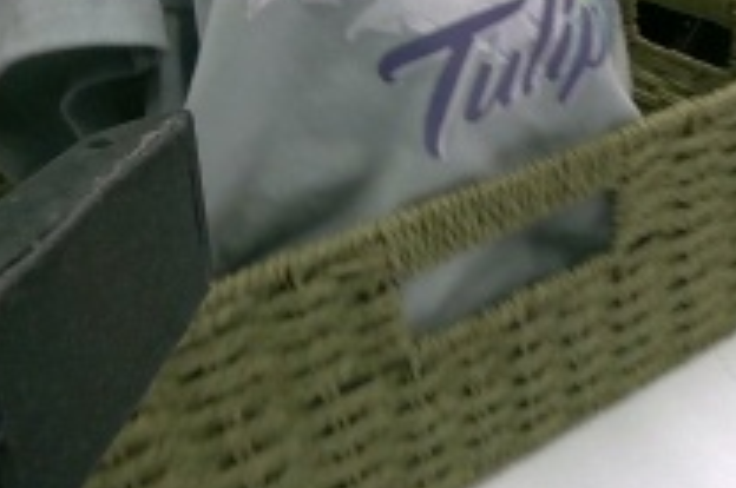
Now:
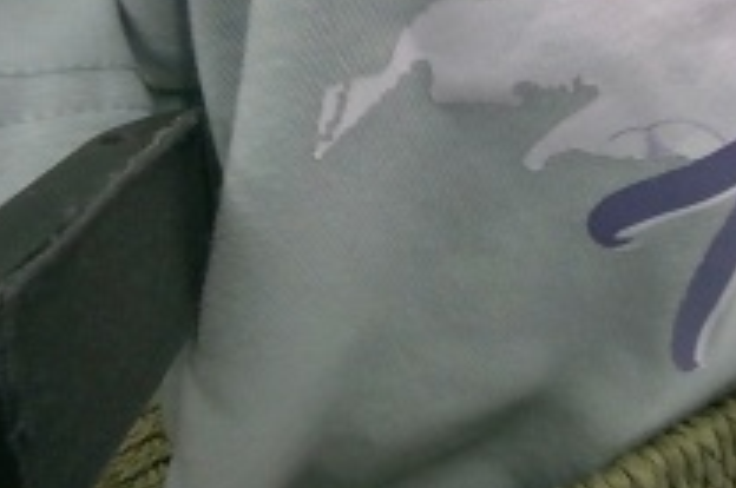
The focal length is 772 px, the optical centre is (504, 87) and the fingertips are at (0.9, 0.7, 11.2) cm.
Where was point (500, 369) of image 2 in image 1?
[338, 156]
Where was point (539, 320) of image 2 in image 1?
[357, 126]
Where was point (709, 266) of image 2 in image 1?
[438, 95]
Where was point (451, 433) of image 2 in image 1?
[312, 197]
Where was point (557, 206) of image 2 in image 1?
[362, 60]
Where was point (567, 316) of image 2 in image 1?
[371, 124]
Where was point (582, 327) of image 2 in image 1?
[379, 130]
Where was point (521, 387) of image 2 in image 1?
[350, 168]
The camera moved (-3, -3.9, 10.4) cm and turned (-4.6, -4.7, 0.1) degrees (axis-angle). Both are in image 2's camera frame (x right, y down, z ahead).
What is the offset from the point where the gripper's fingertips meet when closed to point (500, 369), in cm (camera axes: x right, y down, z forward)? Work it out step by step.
In image 1: (338, 156)
Lens distortion: small
Corrected for the turn = (338, 156) rotated by (4.6, 4.7, -0.1) degrees = (404, 94)
Disparity in y = 94 − 369 = -275 px
Pixels from centre = 94 − 87 = 7 px
Depth = (focal length × move down − pixels from centre × move ahead) / disparity = (772 × (-3.9) − 7 × 10.4) / (-275) = (-3010.8 − 72.8) / (-275) = -3083.6 / (-275) = 11.2 cm
Right of the camera = (x − centre x) × depth / focal length = (500 − 504) × 11.2 / 772 = -0.1 cm
Down from the camera = (y − centre y) × depth / focal length = (369 − 87) × 11.2 / 772 = 4.1 cm
Offset = (right, down, depth) − fingertips = (-0.1, 4.1, 11.2) − (0.9, 0.7, 11.2) = (-1.0, 3.4, 0.0) cm
Would the fingertips close on that exact spot? no
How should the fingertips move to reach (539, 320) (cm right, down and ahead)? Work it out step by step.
In image 1: (357, 126)
Lens distortion: small
Corrected for the turn = (357, 126) rotated by (4.6, 4.7, -0.1) degrees = (422, 64)
Disparity in y = 64 − 320 = -256 px
Pixels from centre = 64 − 87 = -23 px
Depth = (focal length × move down − pixels from centre × move ahead) / disparity = (772 × (-3.9) − (-23) × 10.4) / (-256) = (-3010.8 − (-239.2)) / (-256) = -2771.6 / (-256) = 10.8 cm
Right of the camera = (x − centre x) × depth / focal length = (539 − 504) × 10.8 / 772 = 0.5 cm
Down from the camera = (y − centre y) × depth / focal length = (320 − 87) × 10.8 / 772 = 3.3 cm
Offset = (right, down, depth) − fingertips = (0.5, 3.3, 10.8) − (0.9, 0.7, 11.2) = (-0.4, 2.6, -0.4) cm
Would the fingertips close on that exact spot? no
